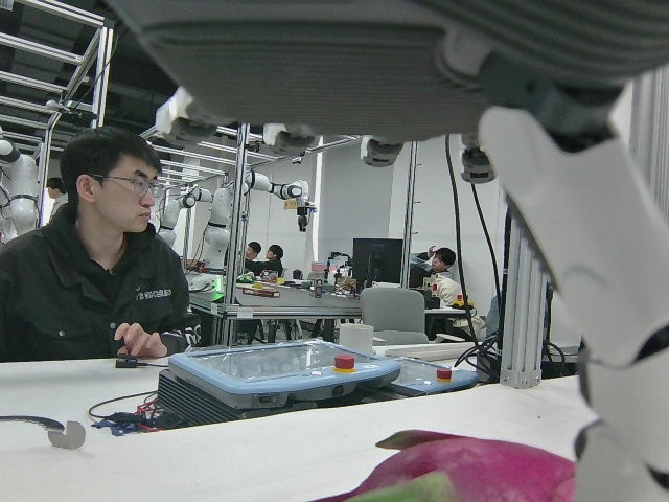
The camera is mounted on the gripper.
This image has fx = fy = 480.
If you measured straight from pixel (605, 327) to pixel (499, 453) with a ruler, what would you get? Round it. Answer in a sentence.
Answer: It comes to 0.12 m.
What's the depth of pixel (420, 81) in this frame? Round it. Tell me briefly.
Answer: 0.09 m or so.
What's the length of the vector from pixel (19, 374) to pixel (65, 479)? Round it. Tell me briefly.
Answer: Best guess: 0.65 m.
Quick one: depth of pixel (65, 479)? Round it. Tell me briefly.
Answer: About 0.34 m from the camera.
